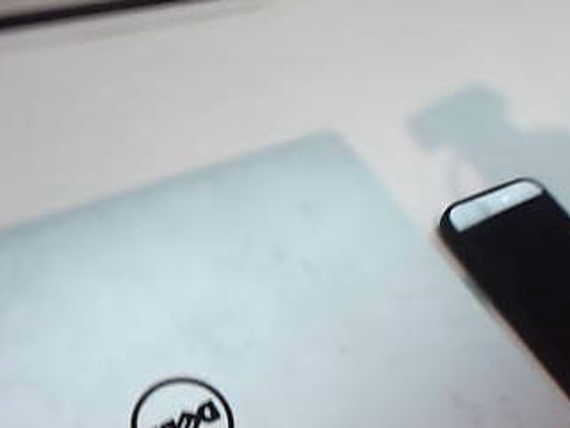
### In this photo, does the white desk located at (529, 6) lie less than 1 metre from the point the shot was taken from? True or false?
true

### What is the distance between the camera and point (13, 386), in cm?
I'd say 31.1 centimetres.

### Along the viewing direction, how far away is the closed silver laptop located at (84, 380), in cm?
32.0 centimetres, roughly.

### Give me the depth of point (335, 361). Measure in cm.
The camera is 35.6 centimetres from point (335, 361).

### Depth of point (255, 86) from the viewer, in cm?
The depth is 48.5 centimetres.

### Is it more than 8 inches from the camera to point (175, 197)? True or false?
true

